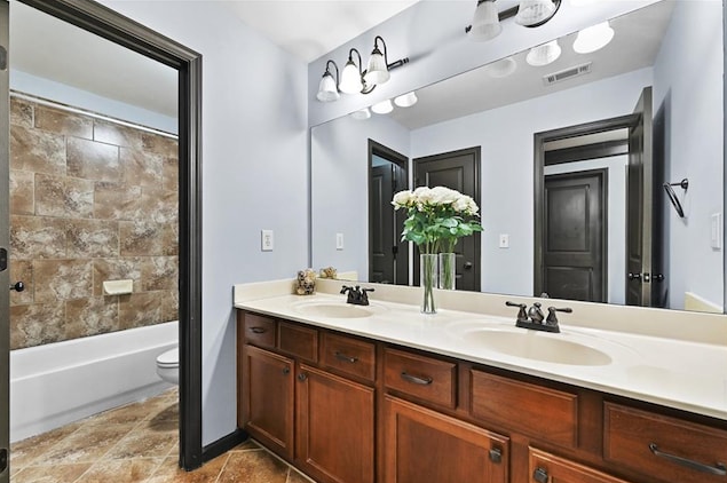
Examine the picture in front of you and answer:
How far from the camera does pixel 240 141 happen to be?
1.88 m

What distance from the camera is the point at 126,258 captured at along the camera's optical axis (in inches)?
109

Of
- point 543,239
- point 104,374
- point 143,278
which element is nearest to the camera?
point 543,239

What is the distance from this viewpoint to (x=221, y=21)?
1.79 metres

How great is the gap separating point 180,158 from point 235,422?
1.48 meters

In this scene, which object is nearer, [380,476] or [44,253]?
[380,476]

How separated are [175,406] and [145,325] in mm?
914

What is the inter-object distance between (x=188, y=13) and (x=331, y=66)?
86cm

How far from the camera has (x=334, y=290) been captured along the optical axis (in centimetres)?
215

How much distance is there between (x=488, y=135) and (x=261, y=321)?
1493 millimetres

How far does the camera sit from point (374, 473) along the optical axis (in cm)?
122

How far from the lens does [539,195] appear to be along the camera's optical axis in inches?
57.4

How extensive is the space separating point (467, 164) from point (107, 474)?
7.76 ft

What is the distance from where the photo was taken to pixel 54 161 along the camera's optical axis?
2.39 meters

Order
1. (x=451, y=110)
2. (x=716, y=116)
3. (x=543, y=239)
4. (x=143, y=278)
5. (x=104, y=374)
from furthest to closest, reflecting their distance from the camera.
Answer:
(x=143, y=278) → (x=104, y=374) → (x=451, y=110) → (x=543, y=239) → (x=716, y=116)

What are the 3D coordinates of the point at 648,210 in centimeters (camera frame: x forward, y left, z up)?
(121, -107, 12)

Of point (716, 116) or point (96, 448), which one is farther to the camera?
point (96, 448)

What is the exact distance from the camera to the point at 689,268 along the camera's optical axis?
1123 millimetres

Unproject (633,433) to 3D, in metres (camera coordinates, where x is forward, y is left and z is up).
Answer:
(0.73, -0.61, -0.44)

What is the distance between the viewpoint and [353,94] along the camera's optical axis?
2070mm

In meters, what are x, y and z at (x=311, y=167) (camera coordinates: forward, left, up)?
(2.30, 0.37, 0.52)

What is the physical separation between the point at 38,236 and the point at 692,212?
12.0ft

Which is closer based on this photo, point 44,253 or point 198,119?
point 198,119
